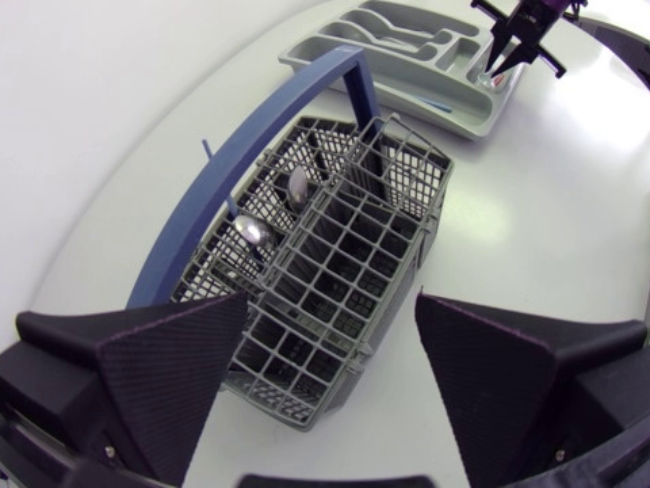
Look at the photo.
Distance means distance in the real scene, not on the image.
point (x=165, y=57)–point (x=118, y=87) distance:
119 millimeters
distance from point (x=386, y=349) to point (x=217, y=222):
193 millimeters
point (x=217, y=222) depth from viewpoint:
236 millimeters
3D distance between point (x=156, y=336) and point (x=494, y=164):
392 millimeters
